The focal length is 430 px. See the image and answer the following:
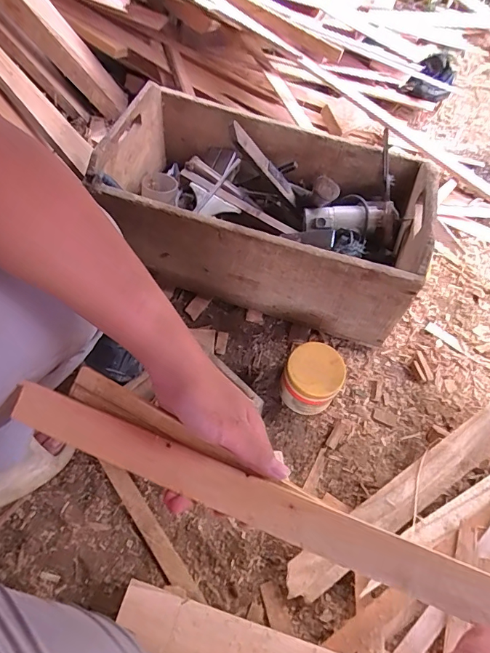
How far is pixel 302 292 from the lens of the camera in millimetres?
789

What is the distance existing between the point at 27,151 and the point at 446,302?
2.748 feet

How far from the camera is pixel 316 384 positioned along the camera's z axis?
0.70m

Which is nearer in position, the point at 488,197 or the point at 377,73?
the point at 488,197

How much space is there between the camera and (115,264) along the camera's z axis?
37.2cm

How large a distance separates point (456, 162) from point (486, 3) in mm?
573

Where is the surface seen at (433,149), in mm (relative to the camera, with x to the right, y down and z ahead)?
(512, -480, 1162)

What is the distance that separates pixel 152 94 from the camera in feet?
2.99

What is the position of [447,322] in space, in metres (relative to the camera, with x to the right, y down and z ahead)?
(0.421, -0.008, 0.889)

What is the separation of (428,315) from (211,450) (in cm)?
67.2

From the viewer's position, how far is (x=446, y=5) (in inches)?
54.32

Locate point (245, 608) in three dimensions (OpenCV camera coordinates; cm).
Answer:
(0.1, 40.1, 60.9)

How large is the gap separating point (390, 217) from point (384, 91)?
0.67 m

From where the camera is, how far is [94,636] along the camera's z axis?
12.83 inches

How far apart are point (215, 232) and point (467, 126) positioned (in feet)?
3.05

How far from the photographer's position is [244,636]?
54.7 cm

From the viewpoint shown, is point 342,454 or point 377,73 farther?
point 377,73

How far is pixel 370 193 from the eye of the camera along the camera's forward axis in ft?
2.91

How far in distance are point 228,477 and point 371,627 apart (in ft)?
1.28

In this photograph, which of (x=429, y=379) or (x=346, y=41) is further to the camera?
(x=346, y=41)

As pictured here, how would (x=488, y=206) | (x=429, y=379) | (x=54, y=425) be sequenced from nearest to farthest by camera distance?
(x=54, y=425) < (x=429, y=379) < (x=488, y=206)

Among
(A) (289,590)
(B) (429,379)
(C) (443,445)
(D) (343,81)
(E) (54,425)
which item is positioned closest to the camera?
(E) (54,425)

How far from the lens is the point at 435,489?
67.8 cm
